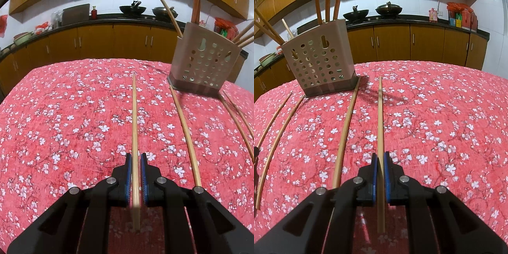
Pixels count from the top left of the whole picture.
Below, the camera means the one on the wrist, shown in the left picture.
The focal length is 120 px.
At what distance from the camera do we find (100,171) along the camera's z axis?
0.390 ft

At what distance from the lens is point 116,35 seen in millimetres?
966

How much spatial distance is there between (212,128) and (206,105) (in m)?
0.063

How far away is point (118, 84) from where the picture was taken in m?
0.225

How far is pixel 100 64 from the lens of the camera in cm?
28.5

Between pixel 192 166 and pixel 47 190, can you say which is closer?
pixel 47 190

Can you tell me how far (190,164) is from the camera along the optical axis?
125 millimetres

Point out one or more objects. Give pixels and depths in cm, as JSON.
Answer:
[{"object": "flowered tablecloth", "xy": [57, 117], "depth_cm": 16.3}, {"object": "chopstick", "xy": [134, 117], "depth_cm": 16.7}]

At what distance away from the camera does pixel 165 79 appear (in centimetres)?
24.8

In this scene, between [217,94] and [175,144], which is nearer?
[175,144]

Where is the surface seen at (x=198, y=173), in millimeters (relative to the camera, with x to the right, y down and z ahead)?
(82, 54, 113)

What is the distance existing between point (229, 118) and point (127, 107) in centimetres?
21.1

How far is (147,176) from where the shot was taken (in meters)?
0.081

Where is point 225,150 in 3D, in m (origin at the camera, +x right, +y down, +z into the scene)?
(0.148, 0.036, 0.136)

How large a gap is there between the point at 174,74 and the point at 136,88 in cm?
8.4

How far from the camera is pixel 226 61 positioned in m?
0.151

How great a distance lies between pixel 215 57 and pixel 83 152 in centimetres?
27.0

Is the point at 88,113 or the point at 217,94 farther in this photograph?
the point at 217,94
